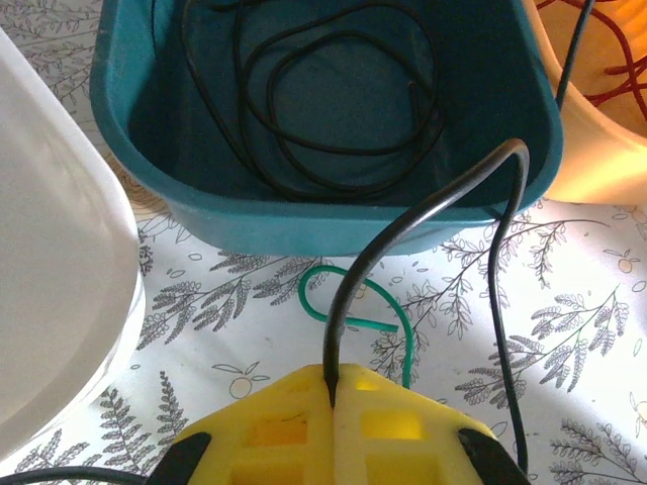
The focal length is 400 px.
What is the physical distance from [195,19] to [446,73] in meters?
0.14

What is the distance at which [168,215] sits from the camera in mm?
175

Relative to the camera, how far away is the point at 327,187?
19.0cm

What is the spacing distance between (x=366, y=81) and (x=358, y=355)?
150 mm

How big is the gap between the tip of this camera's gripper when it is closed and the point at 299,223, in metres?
0.05

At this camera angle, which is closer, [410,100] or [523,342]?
[523,342]

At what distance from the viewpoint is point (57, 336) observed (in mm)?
146

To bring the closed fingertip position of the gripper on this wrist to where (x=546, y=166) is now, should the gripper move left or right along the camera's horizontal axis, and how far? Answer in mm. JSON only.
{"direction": "right", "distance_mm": 76}

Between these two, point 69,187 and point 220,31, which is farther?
point 220,31

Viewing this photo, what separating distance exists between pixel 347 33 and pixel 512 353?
7.73 inches

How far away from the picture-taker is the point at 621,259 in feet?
0.69

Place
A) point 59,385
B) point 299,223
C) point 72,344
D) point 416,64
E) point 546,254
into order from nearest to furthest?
point 59,385 < point 299,223 < point 72,344 < point 546,254 < point 416,64

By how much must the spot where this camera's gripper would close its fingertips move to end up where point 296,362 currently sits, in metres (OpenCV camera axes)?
(-0.014, 0.014, 0.068)

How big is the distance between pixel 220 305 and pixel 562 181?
17.0 centimetres

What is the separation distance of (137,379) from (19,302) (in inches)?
2.11

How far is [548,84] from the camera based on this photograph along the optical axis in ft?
0.51

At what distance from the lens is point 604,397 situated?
0.18m

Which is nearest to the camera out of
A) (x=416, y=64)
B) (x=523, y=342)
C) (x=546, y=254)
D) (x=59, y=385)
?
(x=59, y=385)

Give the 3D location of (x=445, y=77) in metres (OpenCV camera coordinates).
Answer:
(0.066, -0.092, 0.217)

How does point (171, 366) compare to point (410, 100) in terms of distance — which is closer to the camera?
point (171, 366)

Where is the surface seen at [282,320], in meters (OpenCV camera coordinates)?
(-0.019, 0.033, 0.167)

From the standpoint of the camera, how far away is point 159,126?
0.16m

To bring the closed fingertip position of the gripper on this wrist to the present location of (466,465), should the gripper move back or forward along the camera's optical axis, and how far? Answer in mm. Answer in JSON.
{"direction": "back", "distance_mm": 39}

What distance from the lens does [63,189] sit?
6.37 inches

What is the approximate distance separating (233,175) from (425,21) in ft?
0.52

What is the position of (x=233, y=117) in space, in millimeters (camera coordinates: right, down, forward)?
(-47, -63, 196)

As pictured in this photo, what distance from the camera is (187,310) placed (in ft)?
0.53
